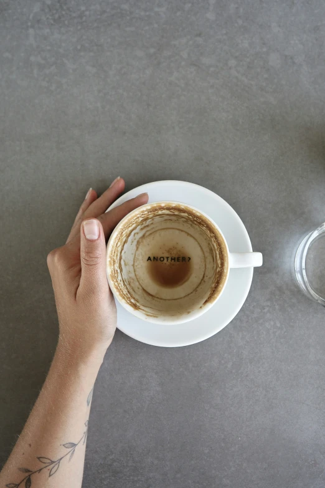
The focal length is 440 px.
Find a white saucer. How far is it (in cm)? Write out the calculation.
Position in the image: (233, 283)
Edge pixels: (185, 344), (204, 189)
Size in pixels = √((204 − 185)² + (344 − 189)²) = 156 px
Real size ≈ 13.9 cm
Depth = focal length × real size / size in pixels = 440 × 13.9 / 156 = 39.2 cm
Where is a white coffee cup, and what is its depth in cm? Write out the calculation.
Position in the image: (170, 262)
Edge pixels: (106, 263), (262, 260)
Size in pixels = √((262 − 106)² + (263 − 260)²) = 156 px
Real size ≈ 13.8 cm
Depth = focal length × real size / size in pixels = 440 × 13.8 / 156 = 38.9 cm
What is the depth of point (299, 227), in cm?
42.8
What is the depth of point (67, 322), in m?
0.38
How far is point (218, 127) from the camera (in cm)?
42.5
